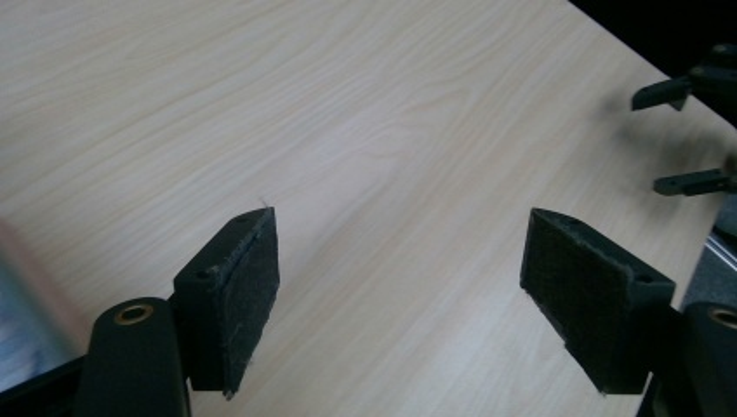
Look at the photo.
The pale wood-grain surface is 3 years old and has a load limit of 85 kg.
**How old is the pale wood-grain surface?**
3 years old

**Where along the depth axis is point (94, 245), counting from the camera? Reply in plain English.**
The camera is 0.216 metres from point (94, 245).

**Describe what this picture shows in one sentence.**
A pair of black gripper jaws reaches over a pale wood-grain surface, with other dark fingers at the right edge and a blurry pinkish and bluish object at the left edge.

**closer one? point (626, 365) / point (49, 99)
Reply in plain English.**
The closer one is point (626, 365).

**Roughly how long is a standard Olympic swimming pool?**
A standard Olympic swimming pool is 50 metres long.

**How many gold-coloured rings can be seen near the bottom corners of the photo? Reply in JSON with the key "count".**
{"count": 2}

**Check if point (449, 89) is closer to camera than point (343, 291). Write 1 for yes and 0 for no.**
0

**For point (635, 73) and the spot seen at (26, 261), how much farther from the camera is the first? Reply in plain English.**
0.195 metres more distance.

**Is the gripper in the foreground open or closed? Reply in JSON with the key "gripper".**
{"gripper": "open"}

